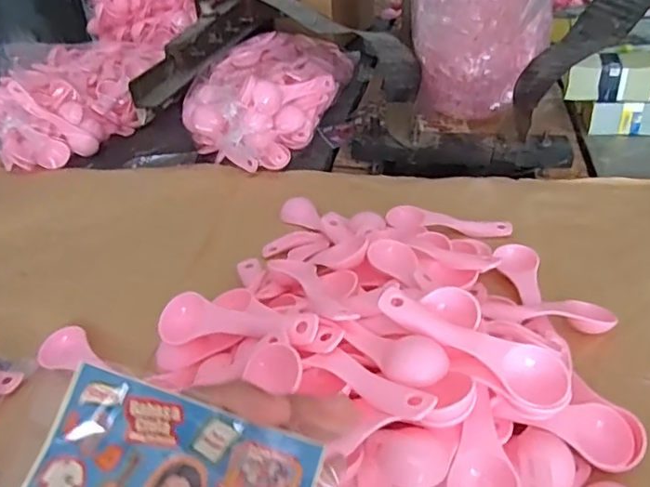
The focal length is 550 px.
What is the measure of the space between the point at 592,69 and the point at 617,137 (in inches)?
3.32

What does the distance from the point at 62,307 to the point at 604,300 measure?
448mm

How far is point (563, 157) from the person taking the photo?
0.572 m

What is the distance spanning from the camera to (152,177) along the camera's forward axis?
2.016 feet

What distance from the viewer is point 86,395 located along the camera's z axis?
194mm

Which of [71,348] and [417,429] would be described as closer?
[417,429]

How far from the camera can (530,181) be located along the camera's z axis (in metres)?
0.555

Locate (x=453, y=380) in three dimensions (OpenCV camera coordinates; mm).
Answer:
(69, 74, 291)

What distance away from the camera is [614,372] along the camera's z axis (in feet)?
1.183

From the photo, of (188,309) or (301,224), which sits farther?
(301,224)

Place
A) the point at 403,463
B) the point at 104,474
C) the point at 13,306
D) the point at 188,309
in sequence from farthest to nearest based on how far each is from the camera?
1. the point at 13,306
2. the point at 188,309
3. the point at 403,463
4. the point at 104,474

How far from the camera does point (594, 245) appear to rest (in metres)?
0.466

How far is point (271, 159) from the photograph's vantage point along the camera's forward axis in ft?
2.003

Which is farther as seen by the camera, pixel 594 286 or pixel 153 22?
pixel 153 22

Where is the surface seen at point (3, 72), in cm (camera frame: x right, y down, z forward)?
(-38.1, -20.3, 66.6)

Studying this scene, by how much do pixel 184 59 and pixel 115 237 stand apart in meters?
0.268

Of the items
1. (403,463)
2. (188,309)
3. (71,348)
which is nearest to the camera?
(403,463)

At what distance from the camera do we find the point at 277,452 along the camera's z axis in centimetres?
18.3

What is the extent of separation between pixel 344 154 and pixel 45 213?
0.327m

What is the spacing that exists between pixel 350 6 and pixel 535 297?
71.2cm

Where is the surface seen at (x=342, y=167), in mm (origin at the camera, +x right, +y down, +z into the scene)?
(21, -87, 623)

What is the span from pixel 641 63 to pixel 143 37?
73.8 centimetres

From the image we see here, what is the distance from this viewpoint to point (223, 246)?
0.528 m
